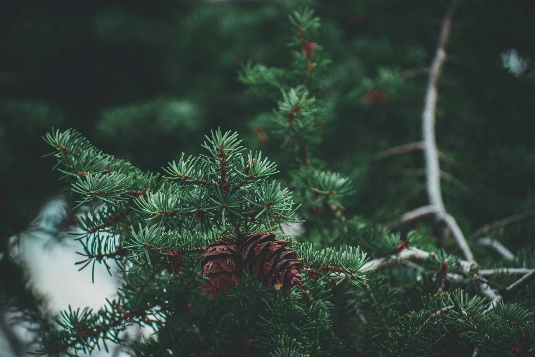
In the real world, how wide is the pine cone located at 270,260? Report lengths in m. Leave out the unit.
0.033
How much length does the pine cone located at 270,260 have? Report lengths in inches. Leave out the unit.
2.1
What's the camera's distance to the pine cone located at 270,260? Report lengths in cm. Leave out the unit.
31.6
